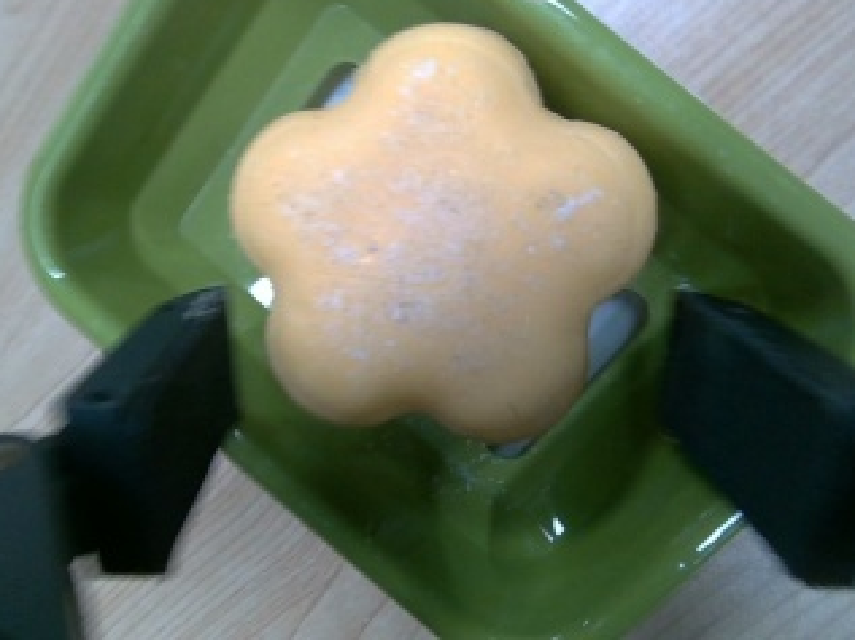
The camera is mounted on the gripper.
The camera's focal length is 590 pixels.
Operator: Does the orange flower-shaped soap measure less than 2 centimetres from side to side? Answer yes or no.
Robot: no
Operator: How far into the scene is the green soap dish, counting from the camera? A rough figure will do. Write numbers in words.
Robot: nine centimetres
